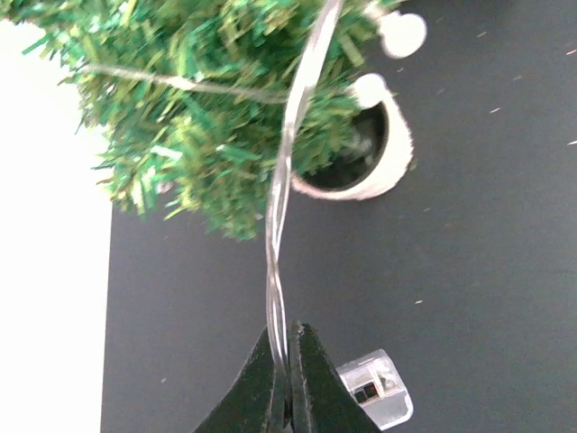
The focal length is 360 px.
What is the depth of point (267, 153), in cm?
17.3
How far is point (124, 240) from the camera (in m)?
0.614
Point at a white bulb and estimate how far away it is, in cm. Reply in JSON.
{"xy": [370, 89], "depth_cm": 17.2}
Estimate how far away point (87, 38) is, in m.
0.147
